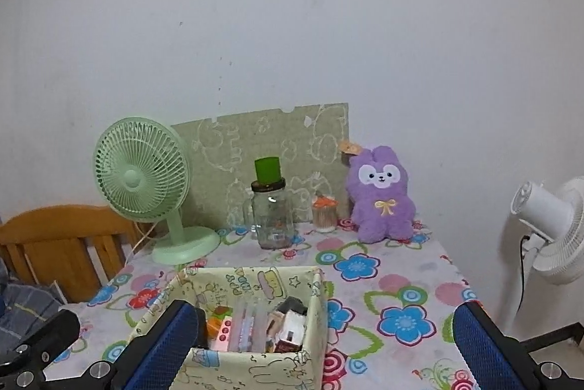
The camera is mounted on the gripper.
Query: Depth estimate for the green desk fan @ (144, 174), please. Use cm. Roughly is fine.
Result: Roughly 49 centimeters.
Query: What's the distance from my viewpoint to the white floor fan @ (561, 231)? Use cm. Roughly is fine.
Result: Roughly 58 centimeters.
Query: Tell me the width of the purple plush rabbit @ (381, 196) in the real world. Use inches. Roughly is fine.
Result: Roughly 5 inches.
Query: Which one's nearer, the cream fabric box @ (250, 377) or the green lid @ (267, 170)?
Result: The cream fabric box.
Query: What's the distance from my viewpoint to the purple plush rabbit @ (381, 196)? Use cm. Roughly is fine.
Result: Roughly 63 centimeters.
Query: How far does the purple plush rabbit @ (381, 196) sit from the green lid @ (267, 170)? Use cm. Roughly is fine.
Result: Roughly 23 centimeters.
